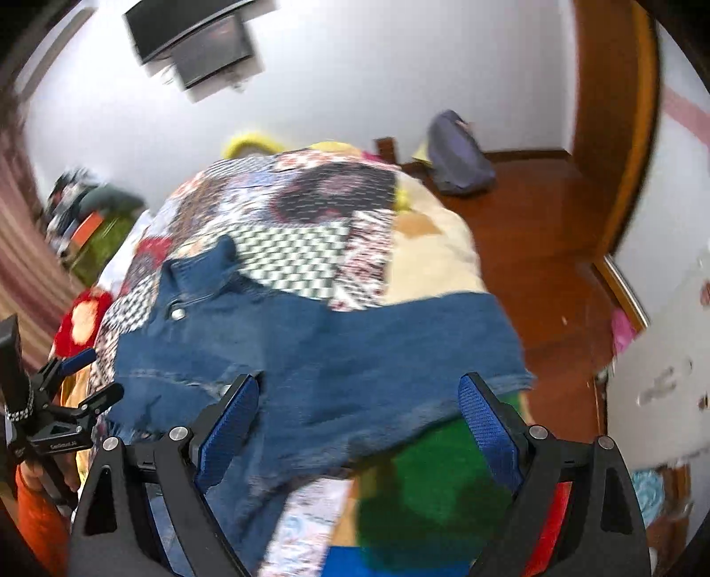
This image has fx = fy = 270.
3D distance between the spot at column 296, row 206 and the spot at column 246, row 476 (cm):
46.4
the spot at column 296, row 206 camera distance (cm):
50.7
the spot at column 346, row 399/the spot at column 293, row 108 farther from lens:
spot at column 293, row 108
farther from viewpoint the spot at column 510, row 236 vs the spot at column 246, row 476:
spot at column 510, row 236
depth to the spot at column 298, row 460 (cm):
18.1
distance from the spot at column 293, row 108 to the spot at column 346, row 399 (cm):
150.3
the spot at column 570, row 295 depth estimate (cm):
86.1
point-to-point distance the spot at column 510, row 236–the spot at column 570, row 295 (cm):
39.5
